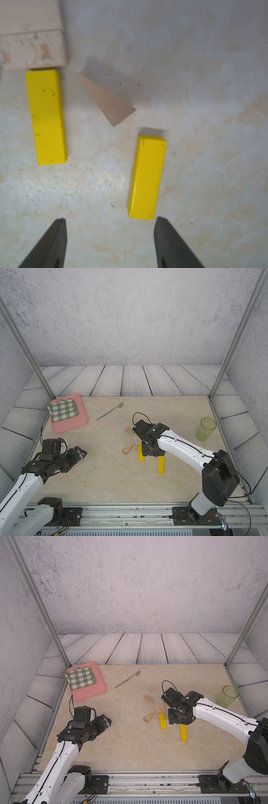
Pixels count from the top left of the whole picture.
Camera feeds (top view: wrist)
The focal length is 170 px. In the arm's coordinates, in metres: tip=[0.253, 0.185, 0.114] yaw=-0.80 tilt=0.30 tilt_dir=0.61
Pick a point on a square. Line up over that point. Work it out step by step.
Square: pixel (29, 32)
Spot straight below the gripper: (108, 151)
Offset right in the image ~ -0.074 m
Offset up in the image ~ 0.113 m
Image right, in the arm's axes = (cos(yaw), sin(yaw)) = (cos(-0.80), sin(-0.80)) = (0.697, -0.717)
Image up, in the arm's axes = (-sin(yaw), cos(yaw)) = (0.717, 0.697)
Move = offset right * image right + offset up * image up = -0.074 * (0.697, -0.717) + 0.113 * (0.717, 0.697) = (0.029, 0.132) m
New position = tip + move = (0.253, 0.185) + (0.029, 0.132) = (0.282, 0.317) m
Length of the move = sqrt(0.029**2 + 0.132**2) = 0.135 m
Lined up before moving (within 0.02 m)? 0.135 >= 0.02, so no
